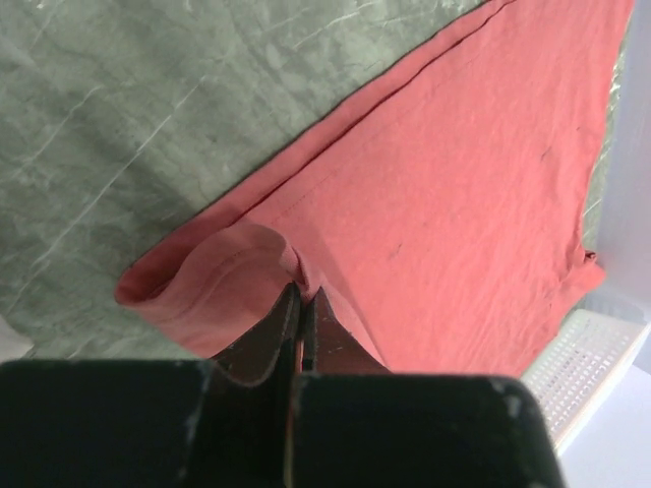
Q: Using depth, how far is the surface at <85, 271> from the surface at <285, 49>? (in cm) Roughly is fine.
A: 11 cm
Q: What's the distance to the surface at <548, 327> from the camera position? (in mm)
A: 633 mm
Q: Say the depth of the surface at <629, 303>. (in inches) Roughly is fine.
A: 26 in
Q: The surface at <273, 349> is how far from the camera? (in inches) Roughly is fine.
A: 3 in
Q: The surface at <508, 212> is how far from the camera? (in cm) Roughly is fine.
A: 35 cm
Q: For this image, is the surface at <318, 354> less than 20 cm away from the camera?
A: yes
